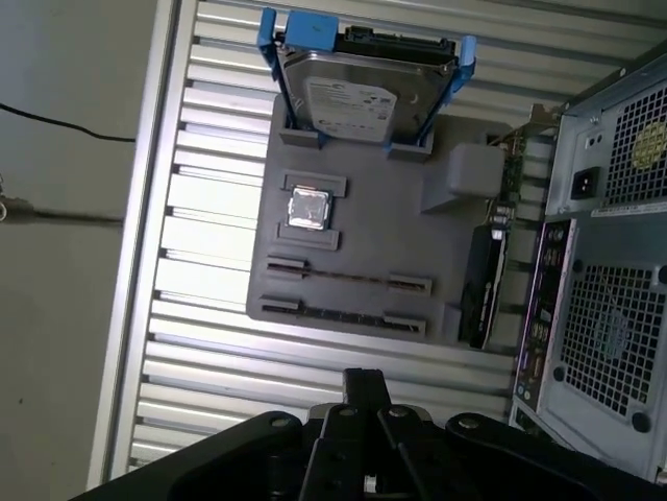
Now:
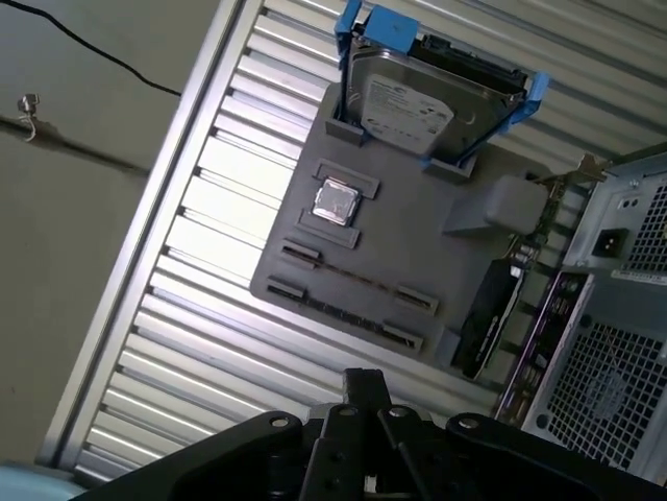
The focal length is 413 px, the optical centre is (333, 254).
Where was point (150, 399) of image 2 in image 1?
[176, 442]
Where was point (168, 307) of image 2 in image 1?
[172, 349]
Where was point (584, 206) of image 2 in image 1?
[552, 153]
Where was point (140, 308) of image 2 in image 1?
[145, 356]
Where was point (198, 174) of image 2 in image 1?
[171, 214]
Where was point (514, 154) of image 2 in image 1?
[472, 120]
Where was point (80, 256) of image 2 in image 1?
[86, 317]
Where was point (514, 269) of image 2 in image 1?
[495, 233]
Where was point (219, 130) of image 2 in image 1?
[181, 166]
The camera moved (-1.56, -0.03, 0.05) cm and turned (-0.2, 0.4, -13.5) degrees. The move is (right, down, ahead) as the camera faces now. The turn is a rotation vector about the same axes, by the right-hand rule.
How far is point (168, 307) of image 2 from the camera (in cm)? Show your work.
Match in image 1: (172, 349)
Lens distortion: small
Corrected for the turn = (172, 349) rotated by (0.2, -0.4, 13.5) degrees = (151, 307)
Parallax in x = 151 - 168 = -17 px
Pixels from centre = 151 - 333 = -182 px
Depth = (focal length * move right - pixels from centre * move ahead) / parallax = (413 * (-1.56) - (-182) * 0.05) / (-17) = (-644.28 - (-9.1)) / (-17) = -635.18 / (-17) = 37.4 cm
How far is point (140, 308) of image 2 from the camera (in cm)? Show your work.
Match in image 1: (145, 356)
Lens distortion: small
Corrected for the turn = (145, 356) rotated by (0.2, -0.4, 13.5) degrees = (123, 308)
Parallax in x = 123 - 140 = -17 px
Pixels from centre = 123 - 333 = -210 px
Depth = (focal length * move right - pixels from centre * move ahead) / parallax = (413 * (-1.56) - (-210) * 0.05) / (-17) = (-644.28 - (-10.5)) / (-17) = -633.78 / (-17) = 37.3 cm
